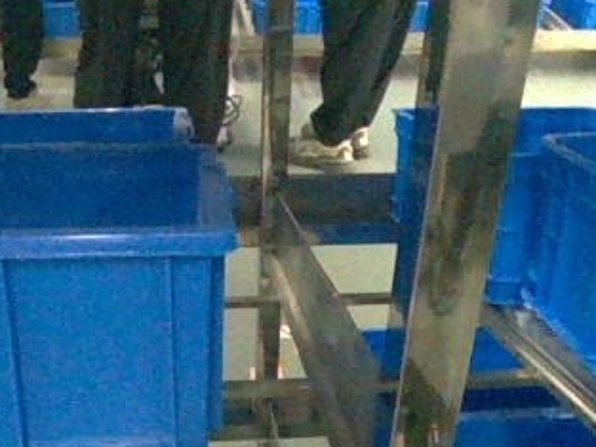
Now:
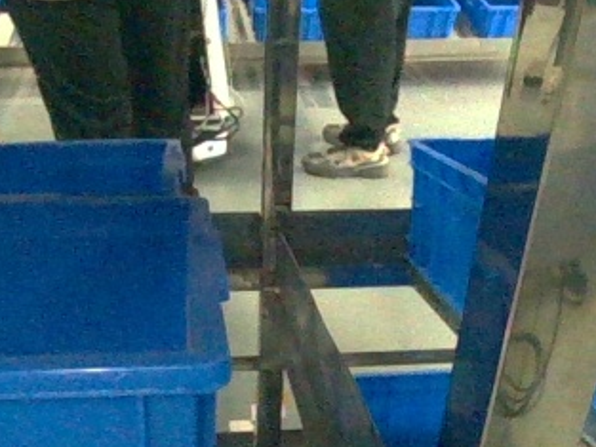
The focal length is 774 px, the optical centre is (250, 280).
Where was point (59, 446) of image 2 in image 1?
[103, 299]
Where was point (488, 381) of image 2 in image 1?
[420, 218]
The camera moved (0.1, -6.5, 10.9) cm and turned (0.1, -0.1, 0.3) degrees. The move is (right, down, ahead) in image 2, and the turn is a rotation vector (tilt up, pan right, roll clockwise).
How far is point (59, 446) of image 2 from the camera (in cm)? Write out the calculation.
Same point in image 1: (103, 299)
Lens distortion: small
Without the rotation = (103, 299) rotated by (-0.1, 0.1, -0.3) degrees = (104, 301)
Disparity in y = 301 − 446 = -145 px
Pixels from centre = 301 − 280 = 21 px
Depth = (focal length × move down − pixels from centre × move ahead) ÷ disparity = (774 × (-6.5) − 21 × 10.9) ÷ (-145) = (-5031 − 228.9) ÷ (-145) = -5259.9 ÷ (-145) = 36.3 cm
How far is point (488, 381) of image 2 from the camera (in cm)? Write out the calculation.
Same point in image 1: (420, 218)
Lens distortion: small
Without the rotation = (420, 218) rotated by (-0.1, 0.1, -0.3) degrees = (421, 218)
Disparity in y = 218 − 381 = -163 px
Pixels from centre = 218 − 280 = -62 px
Depth = (focal length × move down − pixels from centre × move ahead) ÷ disparity = (774 × (-6.5) − (-62) × 10.9) ÷ (-163) = (-5031 − (-675.8)) ÷ (-163) = -4355.2 ÷ (-163) = 26.7 cm
